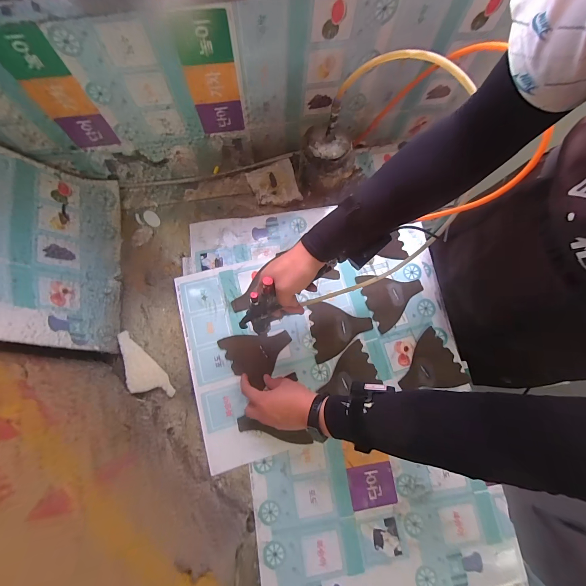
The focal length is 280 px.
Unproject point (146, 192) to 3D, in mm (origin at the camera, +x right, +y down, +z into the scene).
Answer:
(-333, -229, 641)

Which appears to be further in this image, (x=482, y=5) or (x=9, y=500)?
(x=482, y=5)

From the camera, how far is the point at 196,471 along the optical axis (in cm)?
49.0

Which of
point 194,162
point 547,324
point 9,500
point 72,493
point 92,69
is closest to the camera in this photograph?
point 9,500

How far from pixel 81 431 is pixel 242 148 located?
592mm

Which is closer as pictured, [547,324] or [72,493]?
[72,493]

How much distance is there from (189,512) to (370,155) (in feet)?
2.551

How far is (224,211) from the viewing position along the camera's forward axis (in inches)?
25.09

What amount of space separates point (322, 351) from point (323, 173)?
360 mm

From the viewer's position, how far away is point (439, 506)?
527mm

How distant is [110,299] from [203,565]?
1.528 feet

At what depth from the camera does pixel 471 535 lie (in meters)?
0.519

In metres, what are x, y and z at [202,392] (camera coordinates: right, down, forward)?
(-0.169, 0.186, 0.529)

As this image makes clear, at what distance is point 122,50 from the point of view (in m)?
0.412

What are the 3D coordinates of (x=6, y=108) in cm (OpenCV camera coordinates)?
(-47.1, -30.2, 46.4)

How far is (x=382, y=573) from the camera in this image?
0.498 m

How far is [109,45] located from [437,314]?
0.716 metres

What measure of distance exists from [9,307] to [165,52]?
441 mm

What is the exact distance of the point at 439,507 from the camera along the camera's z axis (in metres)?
0.526

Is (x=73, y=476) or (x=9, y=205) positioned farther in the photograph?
(x=9, y=205)

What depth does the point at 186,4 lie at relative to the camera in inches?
14.84

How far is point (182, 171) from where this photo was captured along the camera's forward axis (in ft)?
2.103

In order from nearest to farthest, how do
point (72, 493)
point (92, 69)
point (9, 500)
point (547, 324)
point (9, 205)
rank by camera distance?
point (9, 500), point (72, 493), point (547, 324), point (92, 69), point (9, 205)
